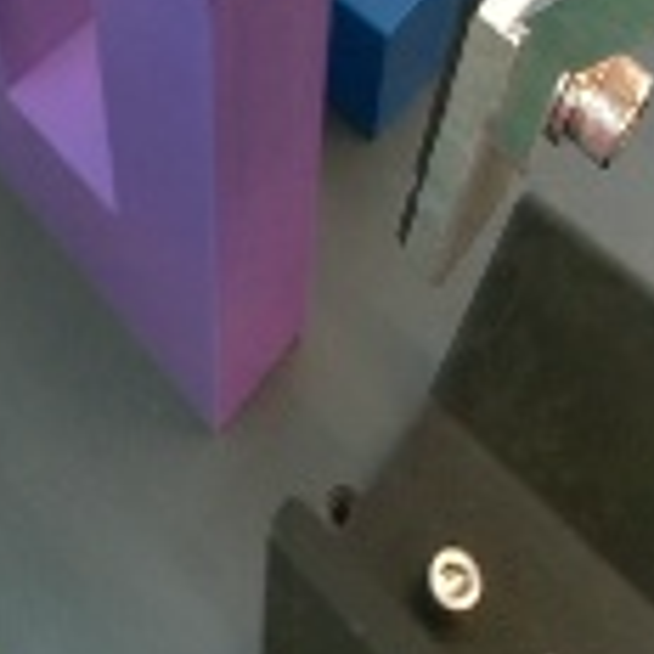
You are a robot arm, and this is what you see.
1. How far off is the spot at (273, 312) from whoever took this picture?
7.7 inches.
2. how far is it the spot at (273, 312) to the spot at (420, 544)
1.8 inches.
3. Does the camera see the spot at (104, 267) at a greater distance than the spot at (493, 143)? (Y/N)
Y.
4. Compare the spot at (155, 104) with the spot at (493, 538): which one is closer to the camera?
The spot at (155, 104).
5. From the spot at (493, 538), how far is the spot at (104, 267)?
3.8 inches.
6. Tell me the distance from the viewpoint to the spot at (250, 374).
7.9 inches.
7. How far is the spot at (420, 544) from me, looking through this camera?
7.5 inches.
